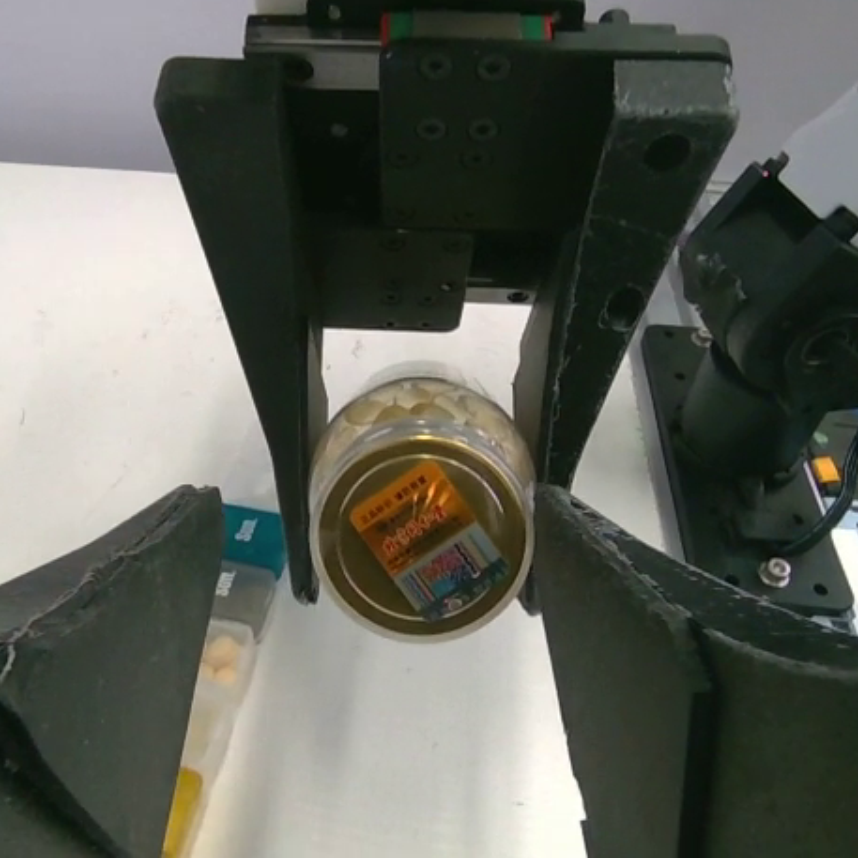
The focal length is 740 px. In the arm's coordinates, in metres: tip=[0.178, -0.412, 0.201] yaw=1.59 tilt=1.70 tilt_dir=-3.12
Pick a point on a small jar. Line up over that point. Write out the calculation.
Small jar: pixel (423, 472)
Spot straight below the gripper: (373, 503)
Offset right in the picture ≈ 0.009 m
Offset up in the picture ≈ -0.008 m (measured in the arm's xy plane; from this camera angle, the point appears above the landing spot)
Picture right, in the arm's axes = (cos(yaw), sin(yaw)) = (cos(1.59), sin(1.59)) = (-0.019, 1.000)
Picture up, in the arm's axes = (-sin(yaw), cos(yaw)) = (-1.000, -0.019)
Move = offset right * picture right + offset up * picture up = 0.009 * (-0.019, 1.000) + (-0.008) * (-1.000, -0.019) = (0.008, 0.009) m
Target = tip + move = (0.178, -0.412) + (0.008, 0.009) = (0.186, -0.403) m
Length of the move = sqrt(0.008^2 + 0.009^2) = 0.012 m
Lined up to begin with (within 0.02 m)? 0.012 < 0.02, so yes
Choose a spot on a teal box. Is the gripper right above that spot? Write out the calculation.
Teal box: pixel (252, 530)
Spot straight below the gripper: (373, 503)
Offset right in the picture ≈ -0.055 m
Offset up in the picture ≈ 0.107 m (measured in the arm's xy plane; from this camera angle, the point appears below the landing spot)
Picture right, in the arm's axes = (cos(yaw), sin(yaw)) = (cos(1.59), sin(1.59)) = (-0.019, 1.000)
Picture up, in the arm's axes = (-sin(yaw), cos(yaw)) = (-1.000, -0.019)
Move = offset right * picture right + offset up * picture up = -0.055 * (-0.019, 1.000) + 0.107 * (-1.000, -0.019) = (-0.106, -0.057) m
Target = tip + move = (0.178, -0.412) + (-0.106, -0.057) = (0.072, -0.469) m
Length of the move = sqrt((-0.106)^2 + (-0.057)^2) = 0.120 m
Lined up (within 0.02 m)? 0.120 >= 0.02, so no
